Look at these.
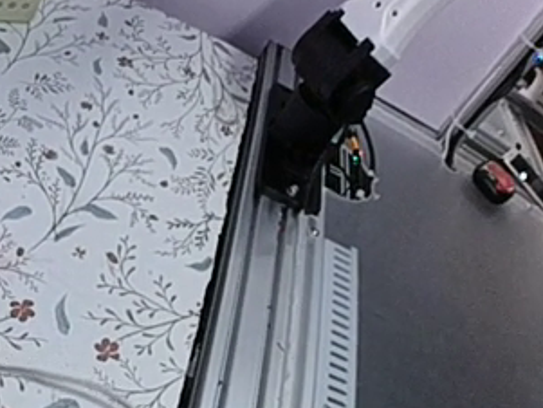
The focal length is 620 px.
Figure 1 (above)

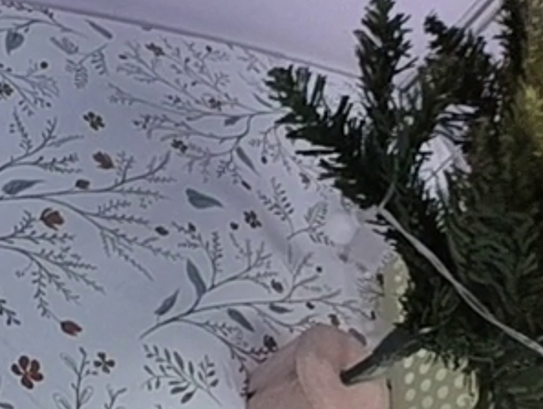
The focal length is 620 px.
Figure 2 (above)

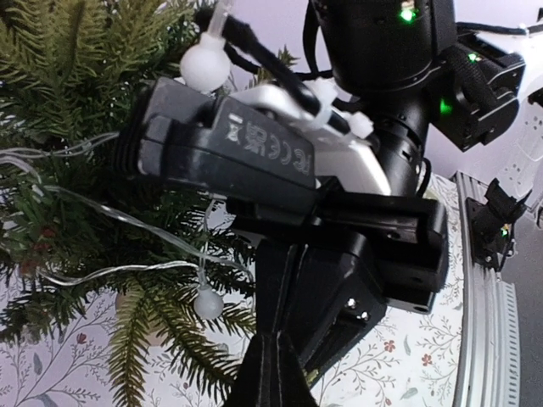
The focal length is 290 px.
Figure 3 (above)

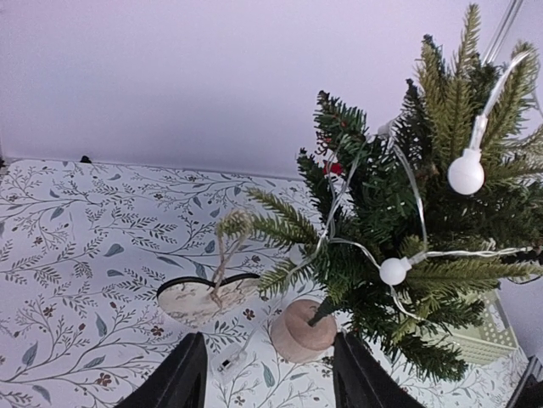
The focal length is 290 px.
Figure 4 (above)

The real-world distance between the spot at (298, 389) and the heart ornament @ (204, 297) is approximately 22.8 centimeters.
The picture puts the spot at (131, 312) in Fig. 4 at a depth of 31.0 centimeters.
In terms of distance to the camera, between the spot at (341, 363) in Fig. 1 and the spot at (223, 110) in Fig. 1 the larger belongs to the spot at (223, 110) in Fig. 1.
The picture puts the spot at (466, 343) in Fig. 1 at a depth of 60.1 centimeters.
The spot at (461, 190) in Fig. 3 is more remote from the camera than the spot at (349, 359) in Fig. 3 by 29.0 centimeters.
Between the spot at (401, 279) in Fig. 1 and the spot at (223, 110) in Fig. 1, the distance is 25.6 centimeters.
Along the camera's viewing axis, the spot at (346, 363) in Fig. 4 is 7.8 centimeters out.
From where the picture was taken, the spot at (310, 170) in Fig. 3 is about 8.1 centimeters away.
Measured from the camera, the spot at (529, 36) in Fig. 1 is 76.1 centimeters away.
